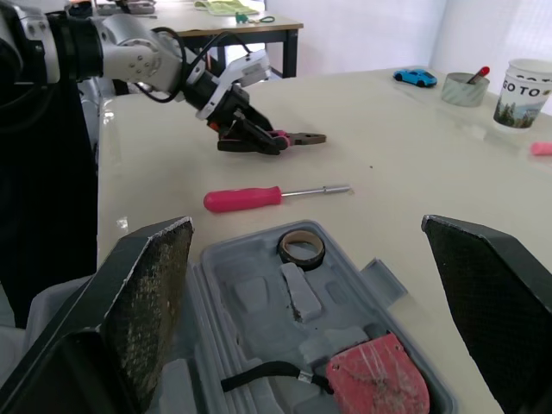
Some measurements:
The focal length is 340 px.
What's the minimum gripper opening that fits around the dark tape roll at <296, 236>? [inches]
1.7 inches.
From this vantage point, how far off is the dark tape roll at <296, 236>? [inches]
12.8 inches.
